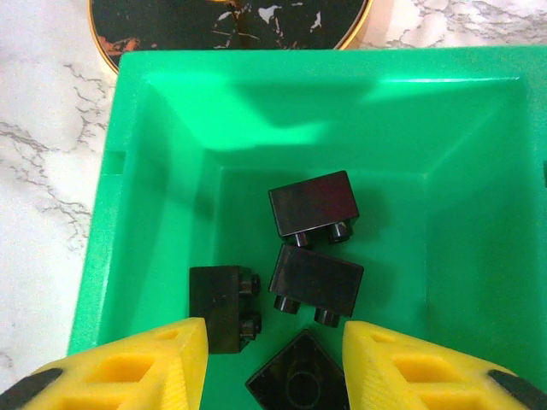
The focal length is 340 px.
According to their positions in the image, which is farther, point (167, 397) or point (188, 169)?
point (188, 169)

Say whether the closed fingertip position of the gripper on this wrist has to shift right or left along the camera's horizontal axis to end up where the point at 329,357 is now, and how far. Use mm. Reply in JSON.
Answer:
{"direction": "right", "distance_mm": 20}

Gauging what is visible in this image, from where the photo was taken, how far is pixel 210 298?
0.410 ft

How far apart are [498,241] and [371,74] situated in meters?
0.058

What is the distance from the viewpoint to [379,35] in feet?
0.581

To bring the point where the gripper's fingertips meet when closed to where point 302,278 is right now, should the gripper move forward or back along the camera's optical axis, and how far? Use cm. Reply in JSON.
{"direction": "forward", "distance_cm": 2.9}

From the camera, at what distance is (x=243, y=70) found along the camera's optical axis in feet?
0.305

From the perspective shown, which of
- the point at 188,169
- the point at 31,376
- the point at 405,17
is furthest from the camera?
the point at 405,17

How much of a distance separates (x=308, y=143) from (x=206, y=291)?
0.068m

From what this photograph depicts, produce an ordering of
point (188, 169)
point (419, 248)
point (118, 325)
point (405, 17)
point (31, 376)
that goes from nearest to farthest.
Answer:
1. point (31, 376)
2. point (118, 325)
3. point (188, 169)
4. point (419, 248)
5. point (405, 17)

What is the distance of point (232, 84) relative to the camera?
95 mm

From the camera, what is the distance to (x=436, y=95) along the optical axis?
92 millimetres

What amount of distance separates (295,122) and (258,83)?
0.079 feet

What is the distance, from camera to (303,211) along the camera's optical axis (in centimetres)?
12.7

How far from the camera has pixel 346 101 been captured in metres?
0.099

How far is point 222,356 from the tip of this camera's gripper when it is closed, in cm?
6.8

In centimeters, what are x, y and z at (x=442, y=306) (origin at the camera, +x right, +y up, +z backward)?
(6.6, -3.9, -13.1)

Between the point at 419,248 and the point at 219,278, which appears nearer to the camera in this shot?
the point at 219,278

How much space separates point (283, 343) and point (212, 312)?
42mm

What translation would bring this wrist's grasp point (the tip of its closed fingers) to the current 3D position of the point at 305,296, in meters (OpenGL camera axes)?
(0.011, 0.004, -0.028)

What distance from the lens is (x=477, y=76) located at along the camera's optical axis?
0.279 ft

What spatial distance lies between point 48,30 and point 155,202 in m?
0.182

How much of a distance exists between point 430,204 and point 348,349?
9.0 cm

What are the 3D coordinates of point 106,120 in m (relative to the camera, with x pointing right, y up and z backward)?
(-0.093, 0.049, -0.187)

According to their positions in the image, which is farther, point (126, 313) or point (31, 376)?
point (126, 313)

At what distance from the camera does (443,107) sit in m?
0.097

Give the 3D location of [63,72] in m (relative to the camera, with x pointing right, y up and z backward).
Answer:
(-0.125, 0.081, -0.198)
